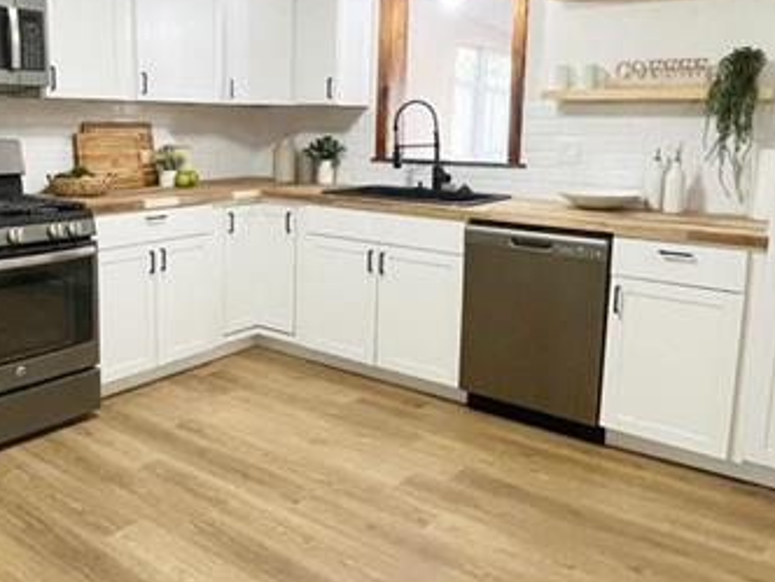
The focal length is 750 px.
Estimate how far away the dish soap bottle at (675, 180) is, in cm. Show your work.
Edges: (677, 144), (677, 215)
True size ~ 31.9 cm
Apparent size = 215 - 144 = 71 px
Depth = focal length * true size / apparent size = 750 * 31.9 / 71 = 337.0 cm
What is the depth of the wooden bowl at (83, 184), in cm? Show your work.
Edges: (46, 185), (111, 184)
True size ~ 32.6 cm
Apparent size = sqrt((111 - 46)**2 + (185 - 184)**2) = 65 px
Depth = focal length * true size / apparent size = 750 * 32.6 / 65 = 376.2 cm
